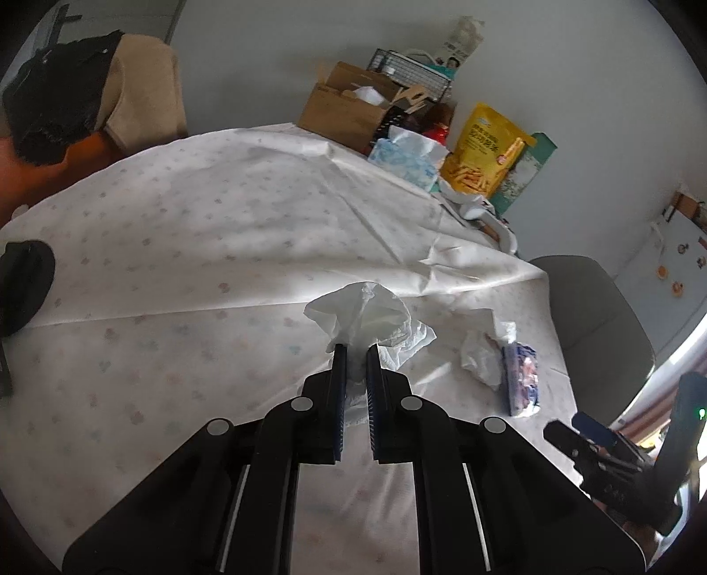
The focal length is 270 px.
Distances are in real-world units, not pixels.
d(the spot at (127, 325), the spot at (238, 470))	0.127 m
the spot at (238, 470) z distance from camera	0.056 m
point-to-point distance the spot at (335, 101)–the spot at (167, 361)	0.544 m
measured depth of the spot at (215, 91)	0.927 m
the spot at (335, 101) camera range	0.466 m
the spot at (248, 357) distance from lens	0.151 m
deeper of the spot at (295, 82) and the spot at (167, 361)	the spot at (295, 82)
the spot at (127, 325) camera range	0.121 m
